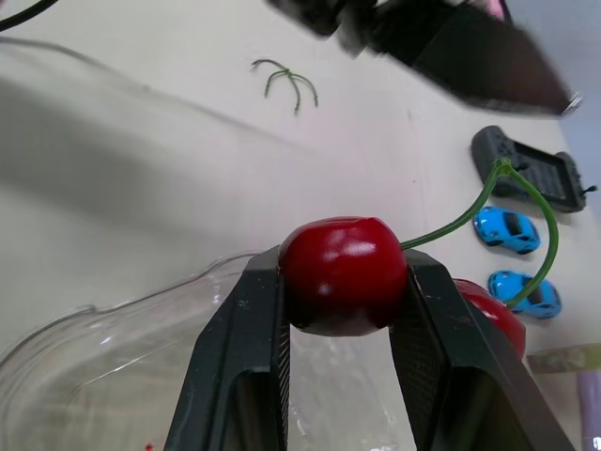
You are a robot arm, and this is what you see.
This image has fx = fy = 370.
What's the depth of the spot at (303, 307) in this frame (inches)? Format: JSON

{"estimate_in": 3.1}

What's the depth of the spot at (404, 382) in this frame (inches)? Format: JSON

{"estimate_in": 3.2}

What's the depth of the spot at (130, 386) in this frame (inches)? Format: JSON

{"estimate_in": 8.0}

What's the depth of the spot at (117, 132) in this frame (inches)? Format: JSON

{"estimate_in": 10.3}

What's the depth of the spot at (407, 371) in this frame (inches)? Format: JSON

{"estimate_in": 3.1}

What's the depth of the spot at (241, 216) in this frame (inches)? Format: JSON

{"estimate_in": 10.9}

